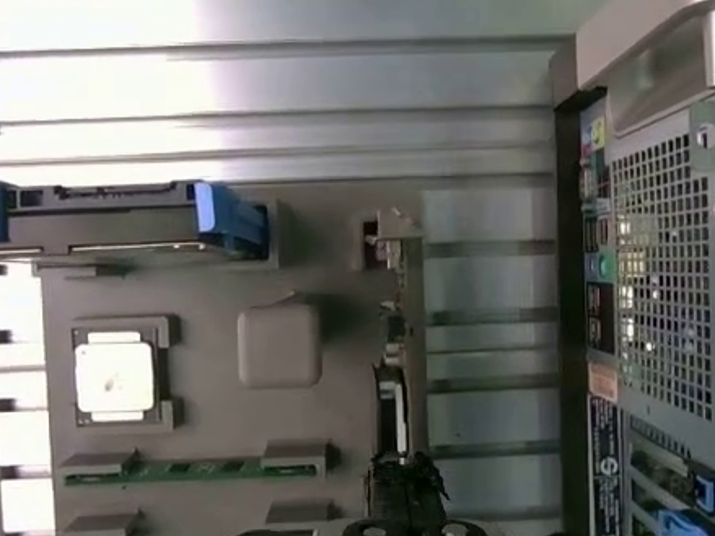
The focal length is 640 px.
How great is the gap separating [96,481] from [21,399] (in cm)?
7.5

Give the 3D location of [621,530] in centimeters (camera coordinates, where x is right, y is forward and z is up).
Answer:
(15.1, 35.6, -15.0)

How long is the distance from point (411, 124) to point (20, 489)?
1.028ft

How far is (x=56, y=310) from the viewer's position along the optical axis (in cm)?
36.7

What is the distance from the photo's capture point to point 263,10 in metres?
0.375

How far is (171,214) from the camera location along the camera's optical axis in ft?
0.717

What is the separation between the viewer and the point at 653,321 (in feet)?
0.918

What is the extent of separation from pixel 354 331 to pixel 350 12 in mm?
185

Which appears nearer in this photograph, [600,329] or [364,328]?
[600,329]

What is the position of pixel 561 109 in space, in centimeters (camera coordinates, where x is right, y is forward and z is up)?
(11.4, 35.7, 8.8)

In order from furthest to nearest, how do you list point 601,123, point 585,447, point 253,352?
point 585,447 → point 601,123 → point 253,352

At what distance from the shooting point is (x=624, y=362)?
1.018 ft

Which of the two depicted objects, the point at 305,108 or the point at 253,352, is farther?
the point at 305,108

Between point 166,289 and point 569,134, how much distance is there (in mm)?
243

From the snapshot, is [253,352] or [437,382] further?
[437,382]

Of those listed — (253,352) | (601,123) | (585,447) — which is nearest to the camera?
(253,352)

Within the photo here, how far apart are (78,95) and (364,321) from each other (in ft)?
0.691

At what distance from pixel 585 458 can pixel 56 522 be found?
0.308 metres

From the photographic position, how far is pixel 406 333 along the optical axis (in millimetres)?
293

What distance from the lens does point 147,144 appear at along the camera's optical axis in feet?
1.233

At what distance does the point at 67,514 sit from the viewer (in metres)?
0.367

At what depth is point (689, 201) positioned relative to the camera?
24.9cm

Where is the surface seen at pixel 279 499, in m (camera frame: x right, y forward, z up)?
(-0.045, 0.366, -0.134)
